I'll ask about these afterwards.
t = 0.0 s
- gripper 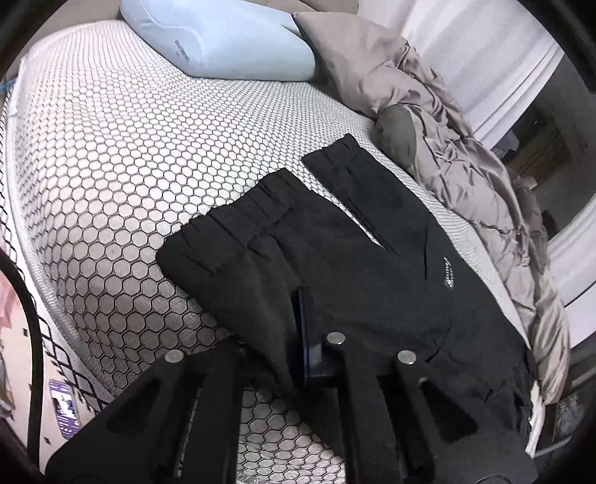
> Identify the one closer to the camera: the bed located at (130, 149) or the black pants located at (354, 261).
bed
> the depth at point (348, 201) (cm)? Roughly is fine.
27
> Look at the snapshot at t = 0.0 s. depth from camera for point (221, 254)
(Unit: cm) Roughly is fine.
14
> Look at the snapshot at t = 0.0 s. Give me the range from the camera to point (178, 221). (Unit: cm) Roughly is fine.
14
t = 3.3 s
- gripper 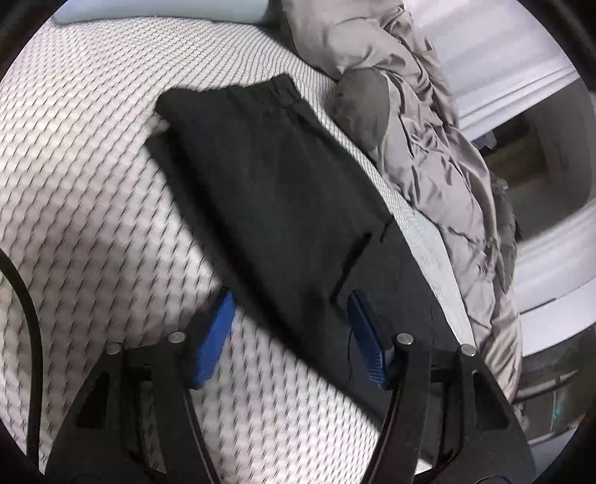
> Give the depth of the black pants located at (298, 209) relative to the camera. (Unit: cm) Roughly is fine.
17
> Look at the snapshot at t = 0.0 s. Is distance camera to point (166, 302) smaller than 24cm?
yes
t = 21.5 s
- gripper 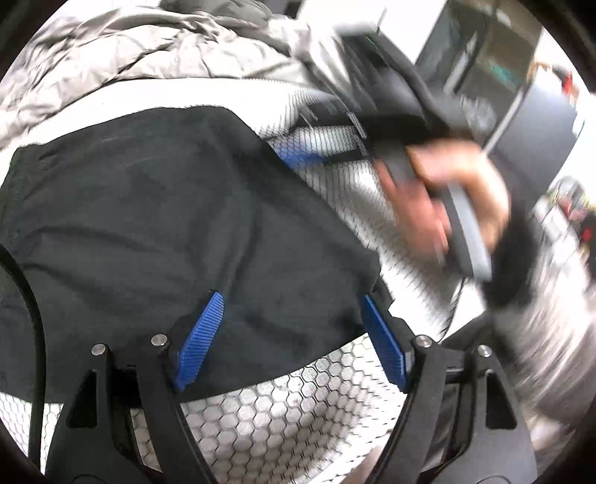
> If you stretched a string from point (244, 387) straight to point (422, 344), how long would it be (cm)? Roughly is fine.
11
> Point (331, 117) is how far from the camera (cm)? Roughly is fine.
19
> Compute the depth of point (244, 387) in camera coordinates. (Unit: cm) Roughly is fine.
13
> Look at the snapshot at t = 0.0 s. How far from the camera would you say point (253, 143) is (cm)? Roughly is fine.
23
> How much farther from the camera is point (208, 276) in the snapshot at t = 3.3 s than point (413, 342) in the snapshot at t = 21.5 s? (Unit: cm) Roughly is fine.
5
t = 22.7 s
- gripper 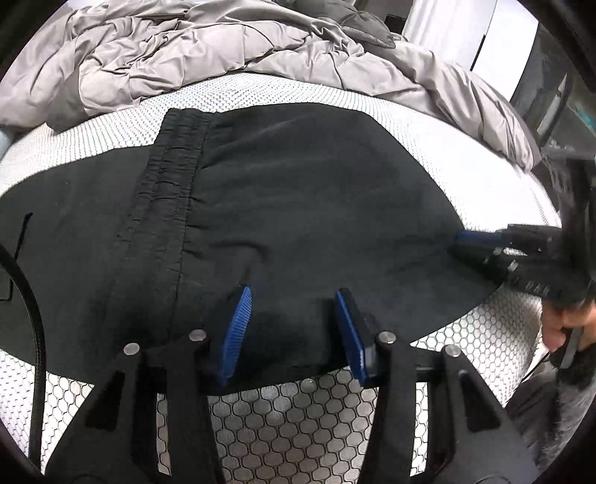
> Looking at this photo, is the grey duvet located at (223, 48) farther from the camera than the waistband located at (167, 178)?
yes
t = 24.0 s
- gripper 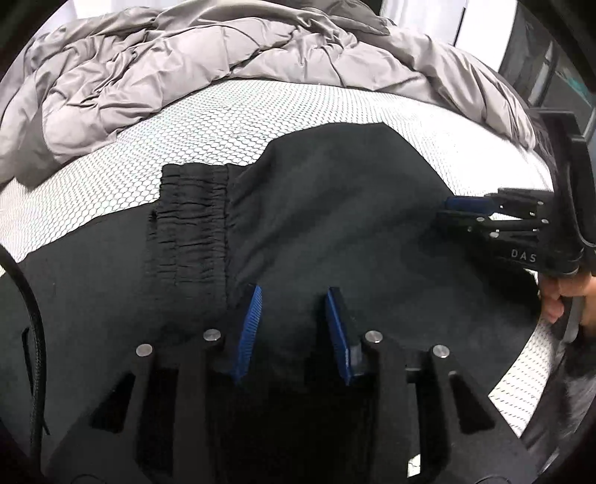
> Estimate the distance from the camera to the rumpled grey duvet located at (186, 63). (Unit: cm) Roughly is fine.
30
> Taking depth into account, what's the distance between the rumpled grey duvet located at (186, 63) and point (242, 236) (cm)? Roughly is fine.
39
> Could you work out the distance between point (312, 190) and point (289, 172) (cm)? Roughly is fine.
2
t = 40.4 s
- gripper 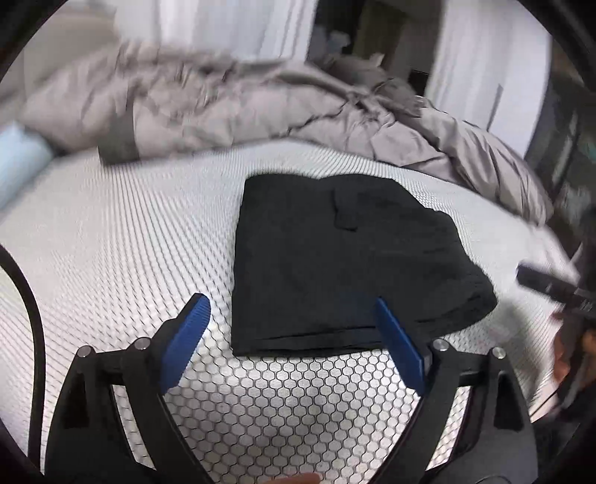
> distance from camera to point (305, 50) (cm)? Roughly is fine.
116
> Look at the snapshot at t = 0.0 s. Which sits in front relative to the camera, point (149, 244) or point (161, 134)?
point (149, 244)
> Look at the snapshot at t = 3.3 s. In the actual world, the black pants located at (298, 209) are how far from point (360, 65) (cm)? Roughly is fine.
40
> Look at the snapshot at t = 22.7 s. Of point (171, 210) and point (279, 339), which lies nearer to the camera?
point (279, 339)
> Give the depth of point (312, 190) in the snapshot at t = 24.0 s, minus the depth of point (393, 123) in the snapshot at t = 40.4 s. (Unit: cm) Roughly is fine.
-42
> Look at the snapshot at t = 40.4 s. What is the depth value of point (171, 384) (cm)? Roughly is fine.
6
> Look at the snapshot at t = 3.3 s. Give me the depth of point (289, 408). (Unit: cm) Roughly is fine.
12
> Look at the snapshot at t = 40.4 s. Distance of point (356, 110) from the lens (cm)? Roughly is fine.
58
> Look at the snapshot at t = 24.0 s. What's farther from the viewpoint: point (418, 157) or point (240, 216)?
point (418, 157)
